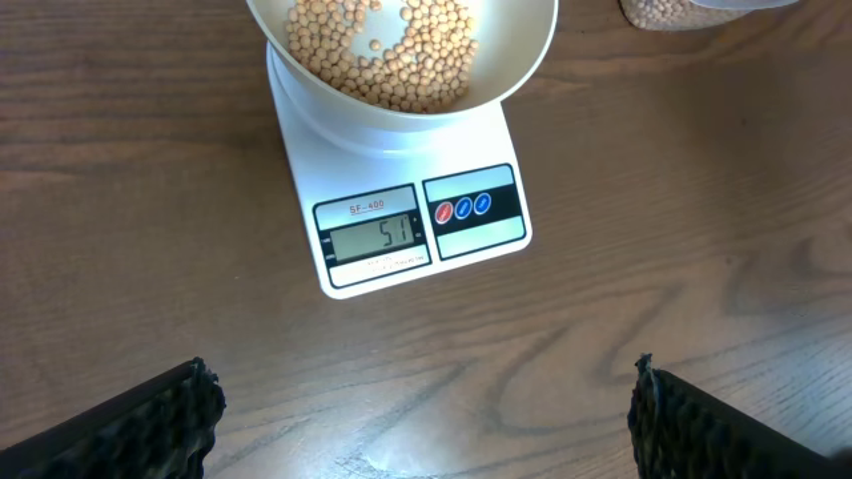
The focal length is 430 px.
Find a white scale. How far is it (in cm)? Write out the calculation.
Pixel: (416, 212)
Opposite edges: (293, 175), (505, 122)
Apparent span = √((505 - 293)² + (175 - 122)²) = 219 px
Actual span ≈ 14.9 cm
Depth = focal length · actual span / apparent span = 430 · 14.9 / 219 = 29.3 cm
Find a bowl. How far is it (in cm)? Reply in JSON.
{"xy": [515, 21], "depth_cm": 25.5}
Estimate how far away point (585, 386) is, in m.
0.322
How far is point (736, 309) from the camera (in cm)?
36.7
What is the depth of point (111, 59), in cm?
26.7
